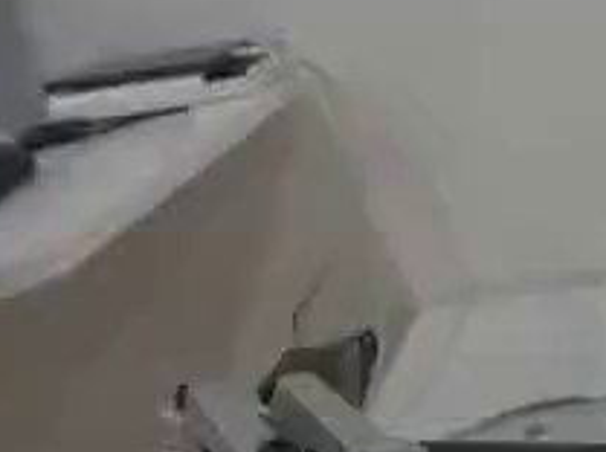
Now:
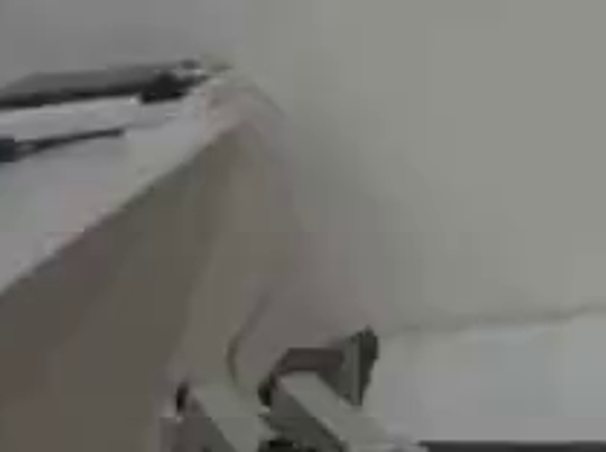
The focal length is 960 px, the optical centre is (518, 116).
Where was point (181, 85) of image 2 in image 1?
[240, 63]
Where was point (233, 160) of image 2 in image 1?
[291, 135]
